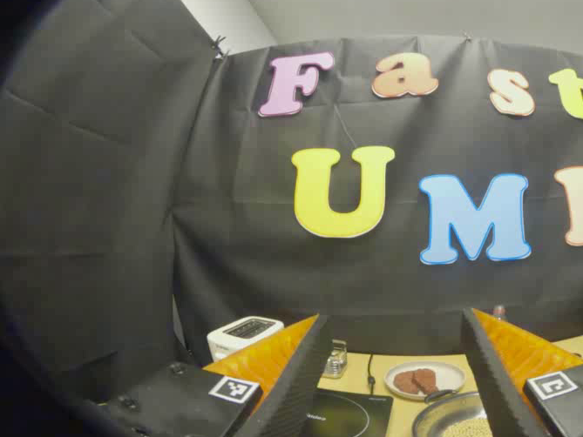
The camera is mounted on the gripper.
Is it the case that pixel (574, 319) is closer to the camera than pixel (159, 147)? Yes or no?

yes

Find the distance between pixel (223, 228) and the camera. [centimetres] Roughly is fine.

107 centimetres

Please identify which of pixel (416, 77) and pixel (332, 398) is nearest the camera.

pixel (332, 398)

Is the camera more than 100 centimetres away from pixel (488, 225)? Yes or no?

no

